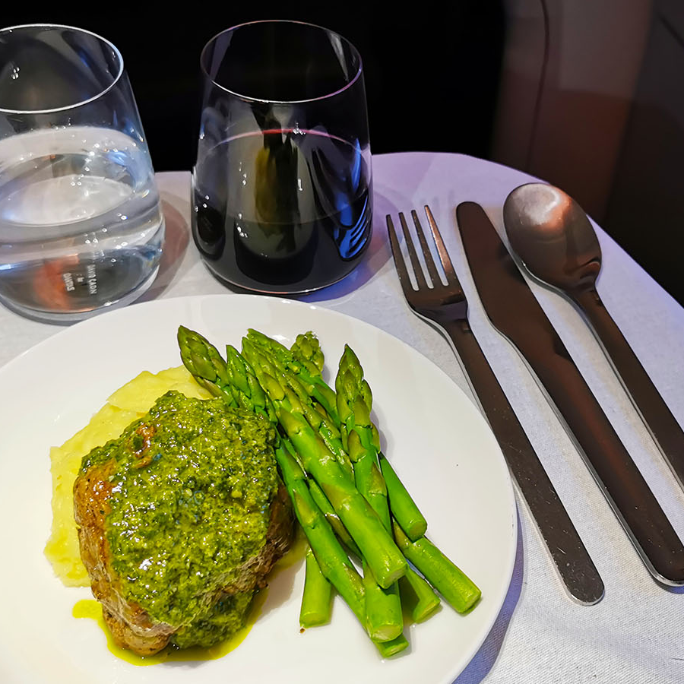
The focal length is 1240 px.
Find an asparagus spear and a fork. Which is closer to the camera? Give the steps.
Asparagus spear: pixel (303, 495), depth: about 39.6 cm
Fork: pixel (492, 398), depth: about 45.2 cm
Comparison: 39.6 < 45.2
Closer to the camera: asparagus spear
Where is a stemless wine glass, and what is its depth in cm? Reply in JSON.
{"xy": [54, 170], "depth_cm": 46.3}
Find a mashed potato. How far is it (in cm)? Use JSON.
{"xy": [90, 439], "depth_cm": 41.4}
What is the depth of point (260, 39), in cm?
47.8
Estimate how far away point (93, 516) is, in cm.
37.3
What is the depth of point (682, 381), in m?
0.478
